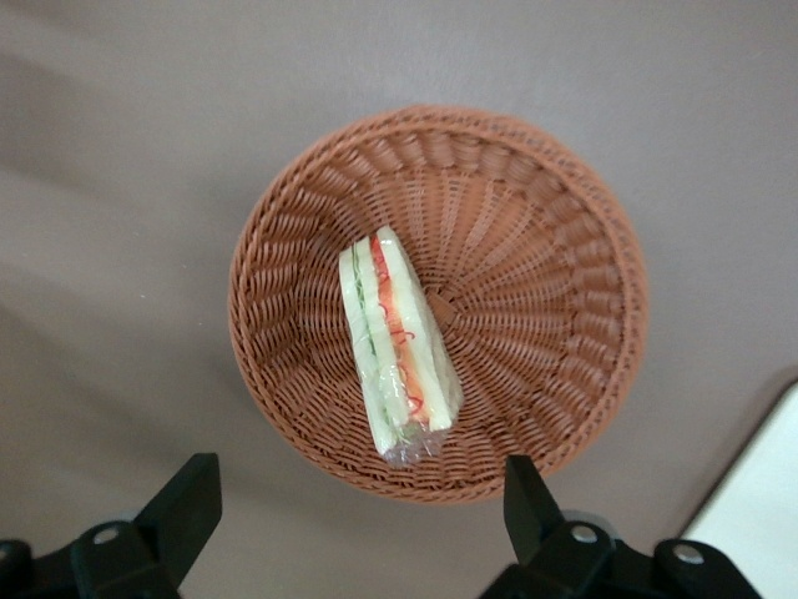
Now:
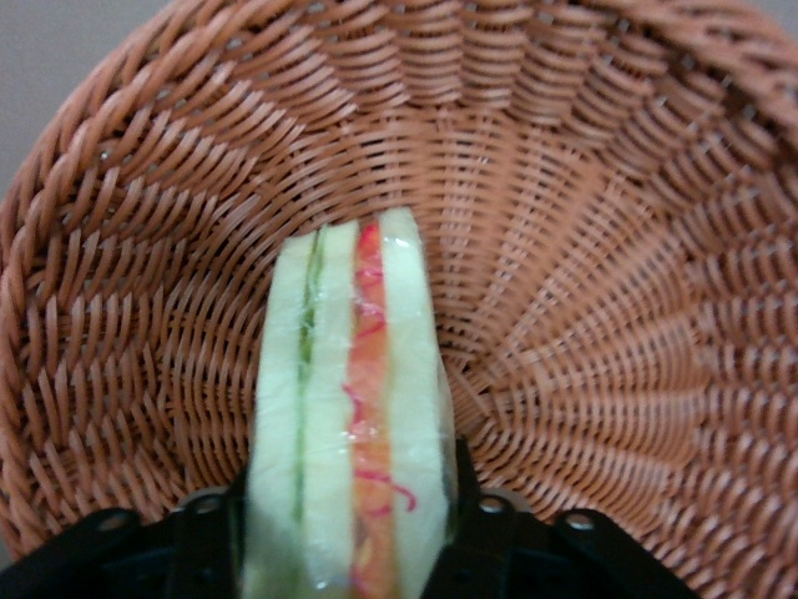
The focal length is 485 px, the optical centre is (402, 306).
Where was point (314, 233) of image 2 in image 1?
[351, 247]
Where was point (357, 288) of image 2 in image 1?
[375, 266]
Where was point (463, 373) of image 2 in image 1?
[438, 293]
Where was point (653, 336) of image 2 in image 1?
[530, 253]
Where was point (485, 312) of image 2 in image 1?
[442, 261]
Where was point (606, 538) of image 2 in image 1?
on the gripper
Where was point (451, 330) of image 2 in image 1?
[429, 274]
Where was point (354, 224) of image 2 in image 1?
[367, 237]
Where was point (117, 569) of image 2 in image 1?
on the gripper
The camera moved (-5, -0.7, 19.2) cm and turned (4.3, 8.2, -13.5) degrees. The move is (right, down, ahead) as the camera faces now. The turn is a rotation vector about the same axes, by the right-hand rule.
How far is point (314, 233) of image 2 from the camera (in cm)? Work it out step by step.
Same point in image 1: (351, 247)
Lens distortion: small
With the camera's turn undone = (351, 247) rotated by (-4.3, -8.2, 13.5) degrees = (292, 264)
Parallax in y = 264 − 233 = 31 px
Pixels from centre = 264 − 306 = -42 px
Depth = (focal length × move down − pixels from centre × move ahead) / parallax = (485 × (-0.7) − (-42) × 19.2) / 31 = (-339.5 − (-806.4)) / 31 = 466.9 / 31 = 15.1 cm
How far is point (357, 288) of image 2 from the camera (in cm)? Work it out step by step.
Same point in image 1: (375, 266)
Lens distortion: small
With the camera's turn undone = (375, 266) rotated by (-4.3, -8.2, 13.5) degrees = (311, 288)
Parallax in x = 311 − 357 = -46 px
Pixels from centre = 311 − 402 = -91 px
Depth = (focal length × move right − pixels from centre × move ahead) / parallax = (485 × (-5) − (-91) × 19.2) / (-46) = (-2425 − (-1747.2)) / (-46) = -677.8 / (-46) = 14.7 cm
